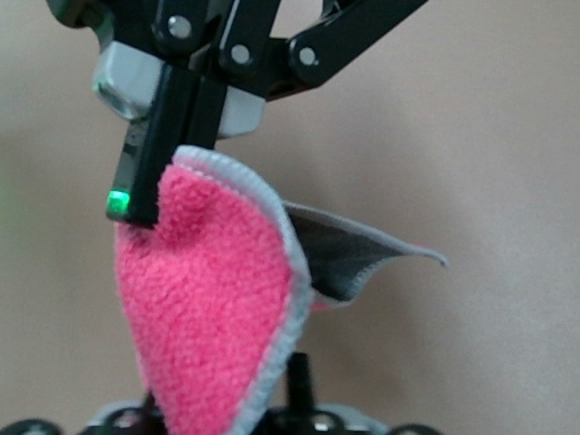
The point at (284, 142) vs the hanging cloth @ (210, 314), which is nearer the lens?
The hanging cloth @ (210, 314)
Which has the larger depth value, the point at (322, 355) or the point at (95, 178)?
The point at (95, 178)
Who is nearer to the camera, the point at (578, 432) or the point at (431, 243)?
The point at (578, 432)
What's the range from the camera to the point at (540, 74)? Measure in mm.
483 mm
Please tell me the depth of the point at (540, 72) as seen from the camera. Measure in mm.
483 mm
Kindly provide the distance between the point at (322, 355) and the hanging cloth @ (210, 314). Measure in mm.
317 mm
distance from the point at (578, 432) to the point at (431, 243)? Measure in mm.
166 mm
